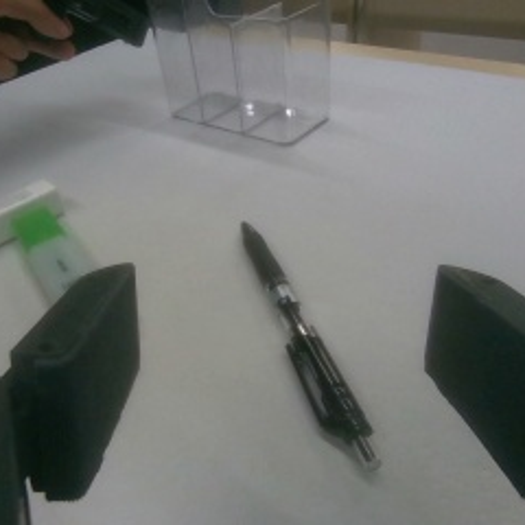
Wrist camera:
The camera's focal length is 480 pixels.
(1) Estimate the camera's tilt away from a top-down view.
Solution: 50 deg
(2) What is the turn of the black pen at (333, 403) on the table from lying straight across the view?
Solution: 71 deg
